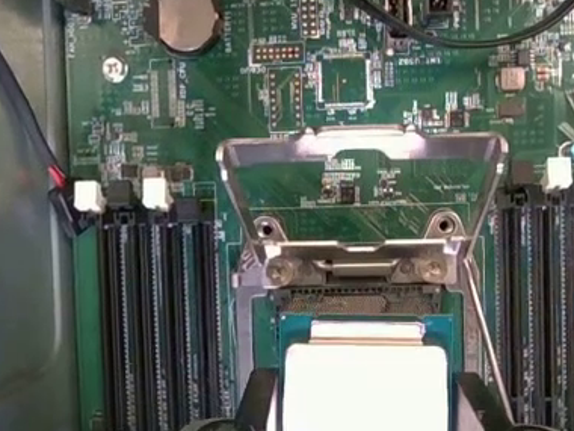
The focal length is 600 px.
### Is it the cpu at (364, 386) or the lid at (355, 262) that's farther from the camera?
the lid

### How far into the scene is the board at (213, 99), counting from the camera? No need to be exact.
19 centimeters

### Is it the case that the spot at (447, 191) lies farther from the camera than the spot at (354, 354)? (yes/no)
yes

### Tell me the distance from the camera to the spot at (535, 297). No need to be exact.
18 centimeters

